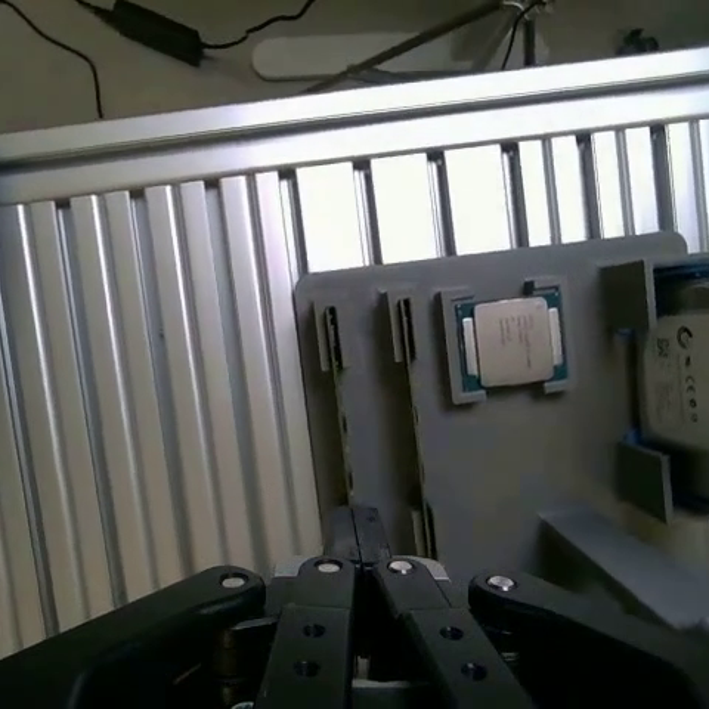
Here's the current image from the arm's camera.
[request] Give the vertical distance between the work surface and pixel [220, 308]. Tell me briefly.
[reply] Its height is 0.0 cm.
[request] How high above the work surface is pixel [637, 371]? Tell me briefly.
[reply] It's 1.6 cm up.
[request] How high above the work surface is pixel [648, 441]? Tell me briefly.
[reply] Its height is 2.1 cm.
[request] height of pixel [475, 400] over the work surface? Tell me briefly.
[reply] It's 1.9 cm up.
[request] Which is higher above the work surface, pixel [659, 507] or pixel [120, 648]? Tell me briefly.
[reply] It's pixel [120, 648].
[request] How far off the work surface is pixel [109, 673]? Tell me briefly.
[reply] Its height is 23.4 cm.
